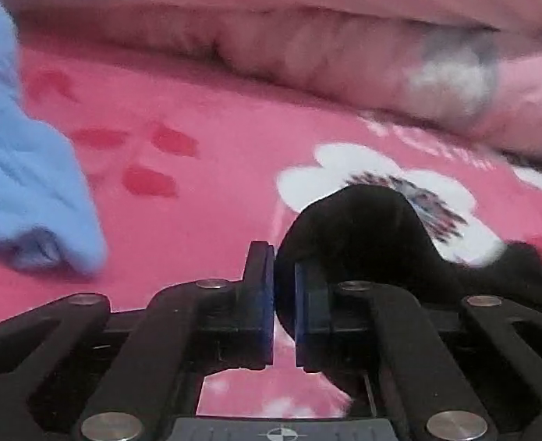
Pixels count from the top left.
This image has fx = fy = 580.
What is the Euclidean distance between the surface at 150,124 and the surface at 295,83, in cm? 26.8
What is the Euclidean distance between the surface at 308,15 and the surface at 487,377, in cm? 65.3
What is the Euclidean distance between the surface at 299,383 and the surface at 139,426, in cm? 25.1
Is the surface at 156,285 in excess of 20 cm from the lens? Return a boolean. True
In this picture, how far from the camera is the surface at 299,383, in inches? 12.1
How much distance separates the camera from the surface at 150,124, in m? 0.520
